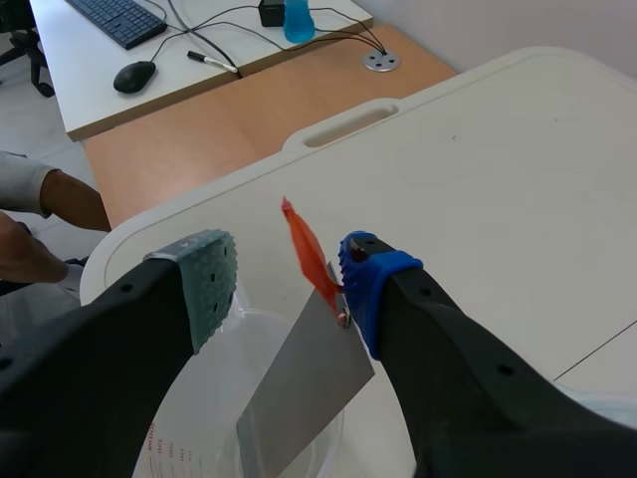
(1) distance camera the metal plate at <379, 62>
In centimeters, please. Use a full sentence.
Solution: Seen from the camera, the metal plate at <379, 62> lies at a depth of 78.1 cm.
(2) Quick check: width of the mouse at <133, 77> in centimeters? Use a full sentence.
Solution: The width of the mouse at <133, 77> is 5.4 cm.
